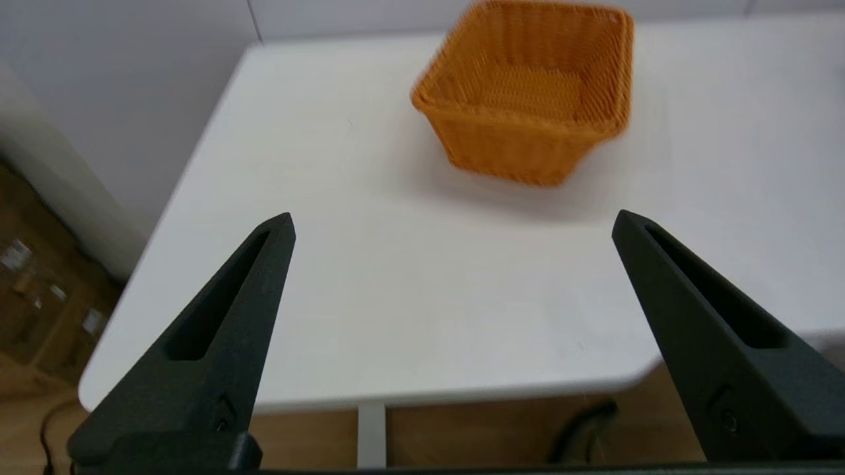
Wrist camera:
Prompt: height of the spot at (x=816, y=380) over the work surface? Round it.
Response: About 23 cm.

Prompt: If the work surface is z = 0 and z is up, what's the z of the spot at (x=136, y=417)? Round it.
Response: About 23 cm.

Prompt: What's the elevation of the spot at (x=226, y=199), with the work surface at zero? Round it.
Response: About 0 cm.

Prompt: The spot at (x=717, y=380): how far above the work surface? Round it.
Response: About 22 cm.

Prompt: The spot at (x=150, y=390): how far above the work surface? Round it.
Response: About 23 cm.

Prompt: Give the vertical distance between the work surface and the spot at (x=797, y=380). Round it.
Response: About 23 cm.

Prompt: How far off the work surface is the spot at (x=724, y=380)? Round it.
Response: About 22 cm.

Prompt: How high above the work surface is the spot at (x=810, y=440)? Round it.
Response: About 23 cm.

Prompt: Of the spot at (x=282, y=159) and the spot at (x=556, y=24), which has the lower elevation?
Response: The spot at (x=282, y=159).

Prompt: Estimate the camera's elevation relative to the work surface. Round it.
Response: About 29 cm.

